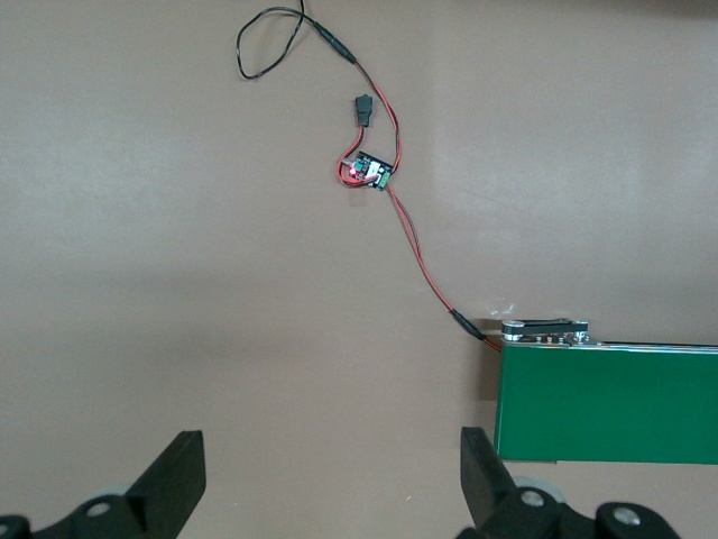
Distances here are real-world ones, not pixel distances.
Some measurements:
I'd like to know the distance between the spot at pixel (649, 233) and the spot at pixel (468, 224).
approx. 25.0 cm

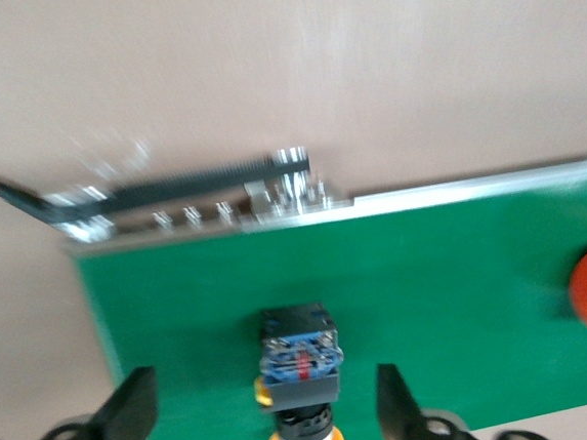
I'd like to know the distance between the spot at pixel (511, 220) and the yellow-capped button near (300, 375).
approx. 13.3 cm

